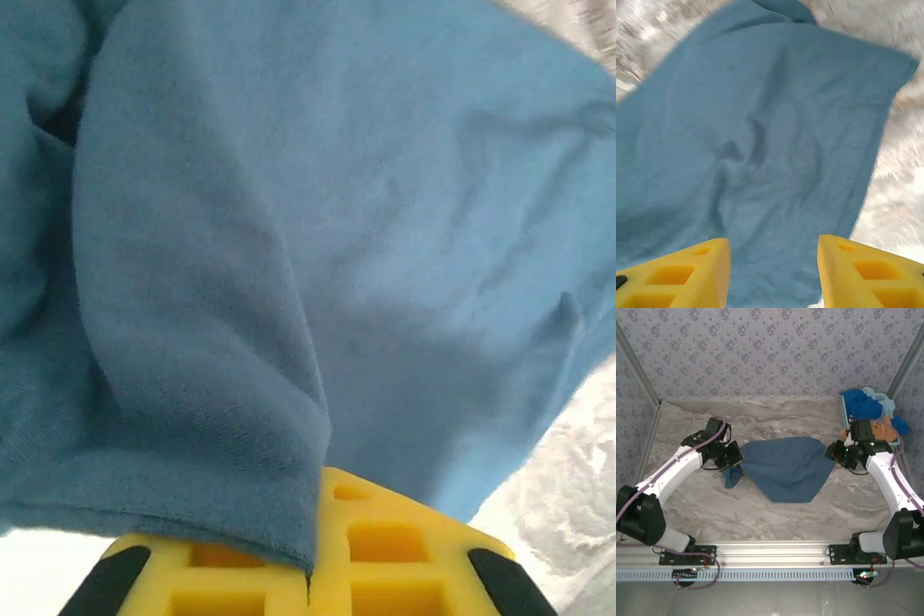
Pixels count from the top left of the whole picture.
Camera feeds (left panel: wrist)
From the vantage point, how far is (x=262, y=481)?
7.4cm

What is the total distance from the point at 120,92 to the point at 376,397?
0.184 metres

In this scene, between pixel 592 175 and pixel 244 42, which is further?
pixel 592 175

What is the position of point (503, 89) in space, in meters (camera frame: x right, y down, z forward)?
(0.105, -0.117, 0.269)

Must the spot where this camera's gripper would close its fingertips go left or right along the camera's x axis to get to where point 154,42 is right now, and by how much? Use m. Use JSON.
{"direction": "left", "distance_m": 0.050}

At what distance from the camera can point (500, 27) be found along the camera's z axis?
260 mm

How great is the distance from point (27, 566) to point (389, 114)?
0.256 meters

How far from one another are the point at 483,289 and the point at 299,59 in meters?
0.163

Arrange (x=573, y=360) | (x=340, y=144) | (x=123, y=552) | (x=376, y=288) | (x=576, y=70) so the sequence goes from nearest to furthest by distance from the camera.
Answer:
(x=123, y=552), (x=340, y=144), (x=376, y=288), (x=576, y=70), (x=573, y=360)

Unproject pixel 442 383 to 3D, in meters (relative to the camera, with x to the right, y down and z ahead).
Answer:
(0.077, 0.043, 0.291)

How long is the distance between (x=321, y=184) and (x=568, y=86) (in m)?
0.178

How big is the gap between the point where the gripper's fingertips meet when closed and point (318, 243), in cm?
15.1

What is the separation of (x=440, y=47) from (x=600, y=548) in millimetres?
519

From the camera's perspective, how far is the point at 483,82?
262 millimetres

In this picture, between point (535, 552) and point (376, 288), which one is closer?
point (376, 288)

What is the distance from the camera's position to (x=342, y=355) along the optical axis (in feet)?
0.809

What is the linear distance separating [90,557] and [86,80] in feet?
0.653

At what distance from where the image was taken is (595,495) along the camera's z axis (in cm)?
47.5

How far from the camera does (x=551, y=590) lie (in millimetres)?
484

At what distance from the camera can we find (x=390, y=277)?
255mm

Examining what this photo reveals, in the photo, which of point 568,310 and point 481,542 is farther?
point 568,310

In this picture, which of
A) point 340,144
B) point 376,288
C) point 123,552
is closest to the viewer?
point 123,552

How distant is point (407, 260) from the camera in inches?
10.14

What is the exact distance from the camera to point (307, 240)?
22.6 cm

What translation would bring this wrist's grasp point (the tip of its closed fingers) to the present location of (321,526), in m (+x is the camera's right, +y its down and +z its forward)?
(0.002, -0.005, -0.024)

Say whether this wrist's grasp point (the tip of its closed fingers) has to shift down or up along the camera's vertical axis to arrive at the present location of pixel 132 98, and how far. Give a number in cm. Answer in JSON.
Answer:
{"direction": "up", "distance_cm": 10.0}

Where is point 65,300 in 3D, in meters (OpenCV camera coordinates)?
(-0.079, -0.002, 0.163)
